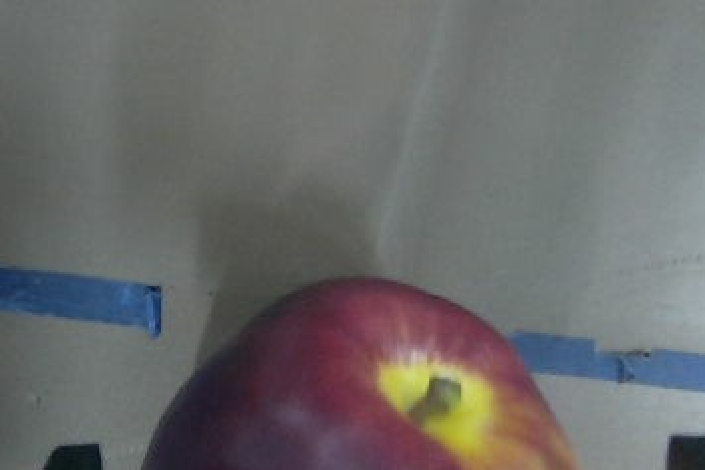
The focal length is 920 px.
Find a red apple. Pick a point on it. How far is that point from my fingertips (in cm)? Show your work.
Where the fingertips would meet: at (378, 460), depth: about 16.0 cm
Red apple: at (370, 453), depth: about 15.5 cm
Ahead = object depth - fingertip depth = 15.5 - 16.0 = -0.5 cm
Right of the fingertips: about -0.2 cm
Down from the fingertips: about -0.3 cm
Distance = sqrt(ahead^2 + right^2 + down^2) = sqrt((-0.5)^2 + (-0.2)^2 + (-0.3)^2) = 0.6 cm
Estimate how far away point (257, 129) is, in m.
0.187
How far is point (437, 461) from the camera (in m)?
0.156
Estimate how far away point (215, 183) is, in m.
0.188
